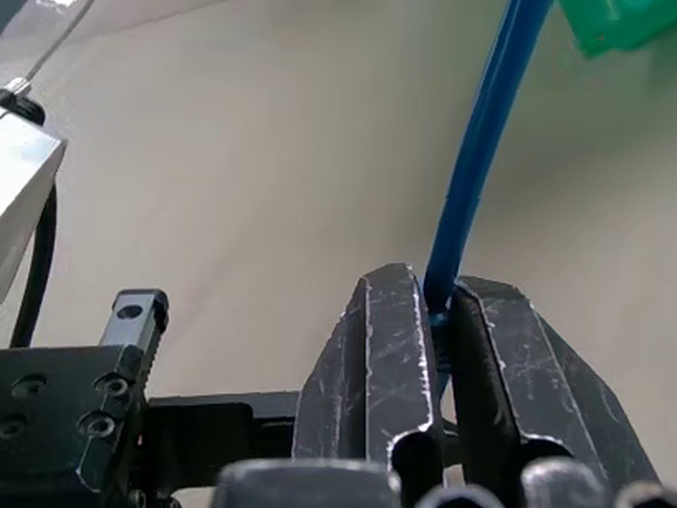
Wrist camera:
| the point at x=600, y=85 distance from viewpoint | 18.8cm |
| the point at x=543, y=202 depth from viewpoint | 17.7cm |
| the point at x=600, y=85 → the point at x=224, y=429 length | 14.2cm |
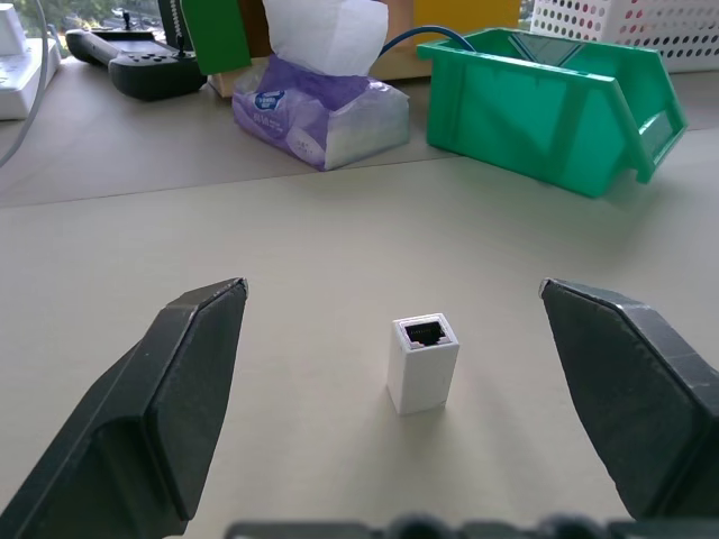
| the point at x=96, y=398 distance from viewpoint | 6.2cm |
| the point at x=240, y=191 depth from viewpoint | 28.4cm |
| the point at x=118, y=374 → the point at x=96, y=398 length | 0.4cm |
